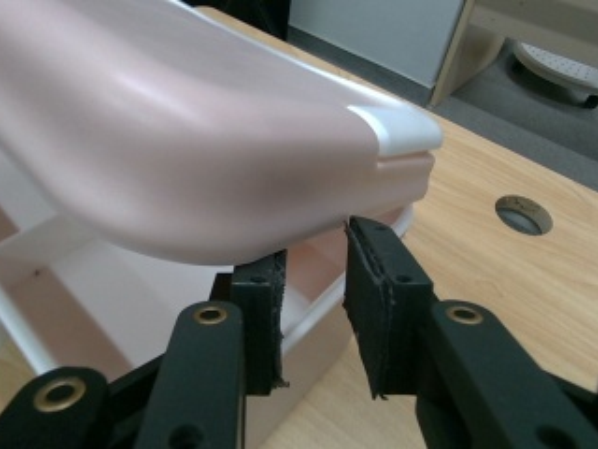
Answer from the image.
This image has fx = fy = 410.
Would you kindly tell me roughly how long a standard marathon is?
About 42 kilometres
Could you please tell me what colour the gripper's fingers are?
Black
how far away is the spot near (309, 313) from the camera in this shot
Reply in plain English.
That's 5.2 inches.
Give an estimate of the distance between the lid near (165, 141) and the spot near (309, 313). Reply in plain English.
Somewhere around 3.1 inches.
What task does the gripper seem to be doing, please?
It seems to be opening or closing the lid of a plastic box.
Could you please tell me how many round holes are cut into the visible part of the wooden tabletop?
There is one round hole in the tabletop.
